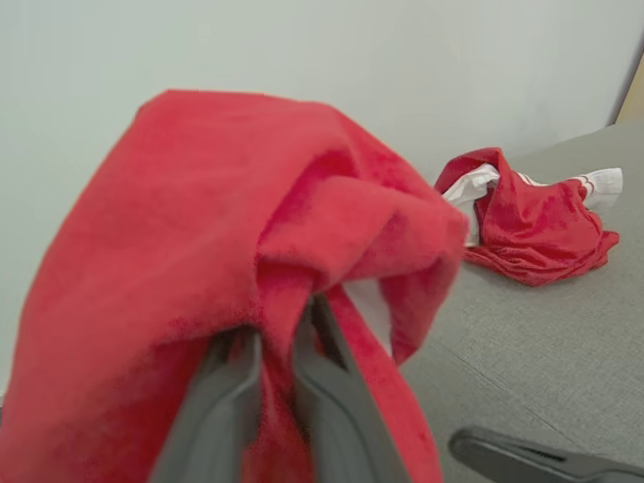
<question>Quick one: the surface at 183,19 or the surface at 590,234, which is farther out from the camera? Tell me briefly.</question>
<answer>The surface at 183,19 is further away.</answer>
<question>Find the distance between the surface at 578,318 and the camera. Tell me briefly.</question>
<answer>The depth is 50.5 centimetres.</answer>
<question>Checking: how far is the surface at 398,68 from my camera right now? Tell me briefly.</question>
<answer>About 93.2 centimetres from the camera.</answer>
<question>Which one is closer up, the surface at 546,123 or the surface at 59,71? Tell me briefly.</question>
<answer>Should be the surface at 59,71.</answer>
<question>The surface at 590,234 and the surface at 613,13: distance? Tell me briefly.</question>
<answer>About 112.8 centimetres, straight-line.</answer>
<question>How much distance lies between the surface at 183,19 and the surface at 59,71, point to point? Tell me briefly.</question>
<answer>Just about 17.0 centimetres.</answer>
